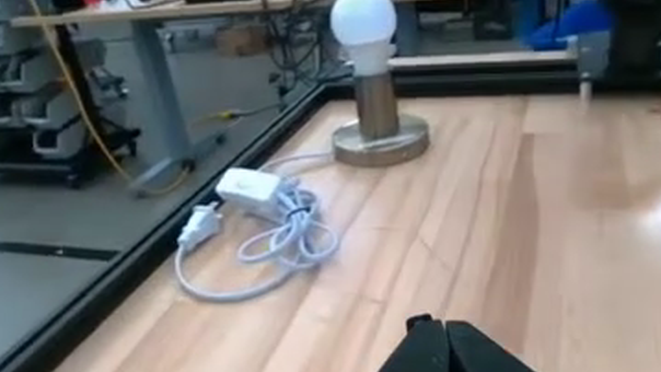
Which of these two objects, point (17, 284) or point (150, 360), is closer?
point (150, 360)

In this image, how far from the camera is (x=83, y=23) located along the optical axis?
2.409m

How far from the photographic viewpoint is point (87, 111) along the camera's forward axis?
114.65 inches

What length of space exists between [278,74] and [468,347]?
3.813 meters

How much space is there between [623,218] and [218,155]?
2753 mm

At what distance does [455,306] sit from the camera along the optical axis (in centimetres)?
35.6

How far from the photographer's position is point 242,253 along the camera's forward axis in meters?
0.447

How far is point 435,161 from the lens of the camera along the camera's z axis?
0.555 meters

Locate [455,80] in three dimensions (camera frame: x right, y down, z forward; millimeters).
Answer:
(151, -125, 716)

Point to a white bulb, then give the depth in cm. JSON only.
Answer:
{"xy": [363, 23], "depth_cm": 53.8}

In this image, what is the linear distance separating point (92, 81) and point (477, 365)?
325.4 cm

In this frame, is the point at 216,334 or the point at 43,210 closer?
the point at 216,334

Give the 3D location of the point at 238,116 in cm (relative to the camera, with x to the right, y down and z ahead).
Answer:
(-50.4, -37.7, 347.9)

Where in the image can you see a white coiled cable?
(264, 244)

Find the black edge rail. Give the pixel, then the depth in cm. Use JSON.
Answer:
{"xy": [56, 321], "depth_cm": 38.8}

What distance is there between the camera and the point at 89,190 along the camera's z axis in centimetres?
292.4

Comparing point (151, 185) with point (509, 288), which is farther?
point (151, 185)

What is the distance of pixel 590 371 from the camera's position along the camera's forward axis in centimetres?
28.8

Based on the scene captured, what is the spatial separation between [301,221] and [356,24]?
195 millimetres

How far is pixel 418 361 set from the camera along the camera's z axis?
8.3cm
